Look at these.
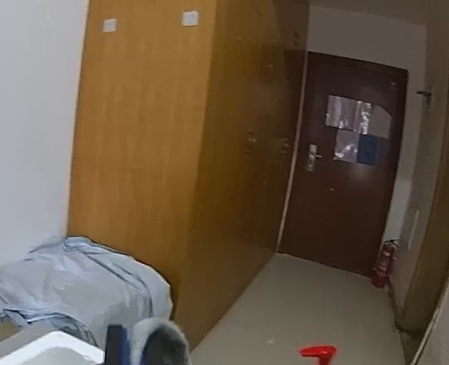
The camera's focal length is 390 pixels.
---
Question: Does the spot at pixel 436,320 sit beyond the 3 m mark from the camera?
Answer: no

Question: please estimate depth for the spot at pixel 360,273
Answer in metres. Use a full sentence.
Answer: The camera is separated from the spot at pixel 360,273 by 3.63 m.

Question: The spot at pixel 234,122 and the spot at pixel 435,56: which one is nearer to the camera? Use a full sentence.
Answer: For the spot at pixel 234,122 versus the spot at pixel 435,56, closer to the camera is the spot at pixel 234,122.

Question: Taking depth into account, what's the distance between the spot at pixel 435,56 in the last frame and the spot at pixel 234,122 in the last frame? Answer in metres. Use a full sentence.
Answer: The actual distance between the spot at pixel 435,56 in the last frame and the spot at pixel 234,122 in the last frame is close to 2.31 m.

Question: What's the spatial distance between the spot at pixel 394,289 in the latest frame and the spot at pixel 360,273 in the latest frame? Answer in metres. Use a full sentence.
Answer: As the crow flies, the spot at pixel 394,289 in the latest frame to the spot at pixel 360,273 in the latest frame is 0.60 m.

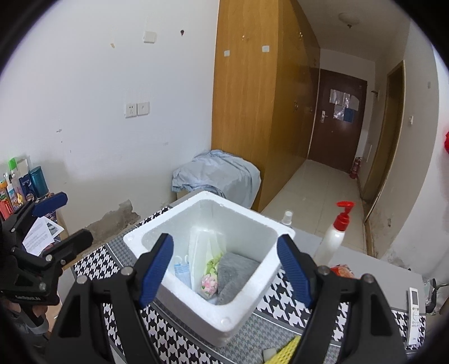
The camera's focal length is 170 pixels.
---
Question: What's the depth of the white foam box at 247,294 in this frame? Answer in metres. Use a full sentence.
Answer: The estimated depth of the white foam box at 247,294 from the camera is 0.15 m.

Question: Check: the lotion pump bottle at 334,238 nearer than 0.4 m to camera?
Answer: yes

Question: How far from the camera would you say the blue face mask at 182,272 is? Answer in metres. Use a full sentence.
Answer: The z-distance from the camera to the blue face mask at 182,272 is 0.24 m.

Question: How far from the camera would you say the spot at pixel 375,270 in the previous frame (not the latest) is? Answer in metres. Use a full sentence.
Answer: By my estimate, the spot at pixel 375,270 in the previous frame (not the latest) is 3.44 m from the camera.

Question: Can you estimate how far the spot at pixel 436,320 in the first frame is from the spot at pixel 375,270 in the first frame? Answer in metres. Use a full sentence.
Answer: The 3D distance between the spot at pixel 375,270 in the first frame and the spot at pixel 436,320 in the first frame comes to 1.69 m.

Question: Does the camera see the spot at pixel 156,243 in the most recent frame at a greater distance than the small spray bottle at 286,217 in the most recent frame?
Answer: no

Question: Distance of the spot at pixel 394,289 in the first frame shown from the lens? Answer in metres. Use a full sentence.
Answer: In camera coordinates, the spot at pixel 394,289 in the first frame shown has a depth of 3.05 m.

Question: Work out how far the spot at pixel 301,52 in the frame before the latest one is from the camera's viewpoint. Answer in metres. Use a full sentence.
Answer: The range from the camera to the spot at pixel 301,52 in the frame before the latest one is 3.40 m.

